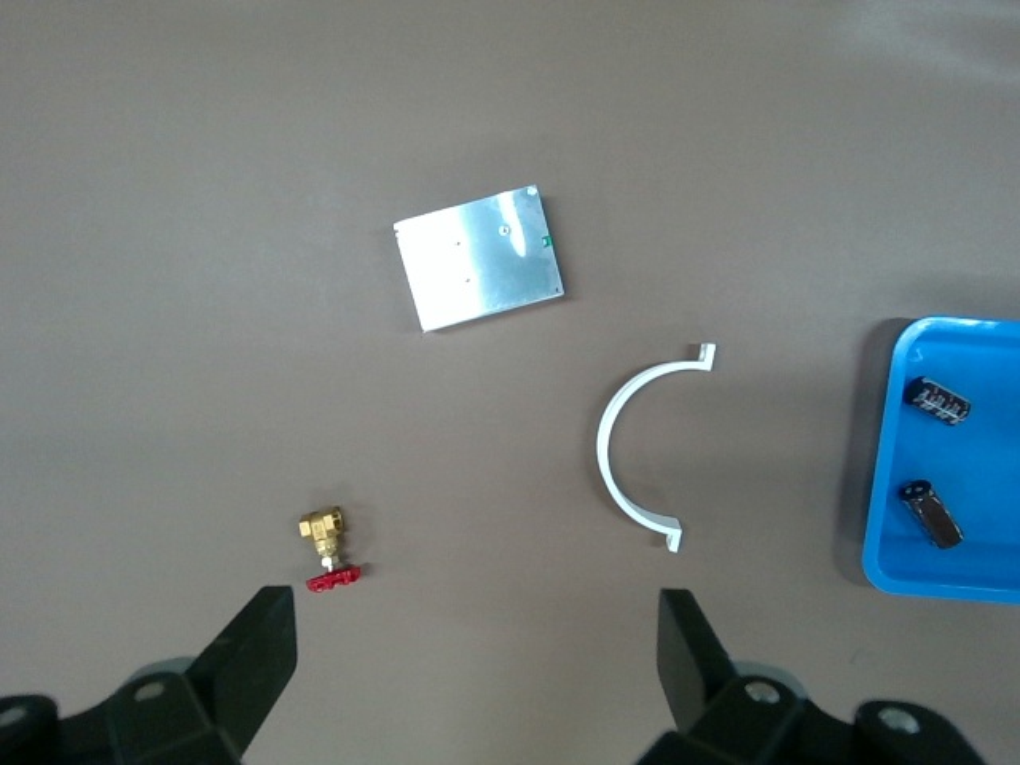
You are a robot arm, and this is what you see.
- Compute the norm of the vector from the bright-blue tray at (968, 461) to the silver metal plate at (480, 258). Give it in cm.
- around 51 centimeters
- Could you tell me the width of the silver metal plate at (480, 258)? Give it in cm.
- around 13 centimeters
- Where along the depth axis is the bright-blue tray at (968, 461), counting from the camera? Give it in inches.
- around 23 inches
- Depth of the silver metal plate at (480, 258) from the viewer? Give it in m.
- around 0.54 meters
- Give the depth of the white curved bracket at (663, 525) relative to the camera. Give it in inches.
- around 23 inches
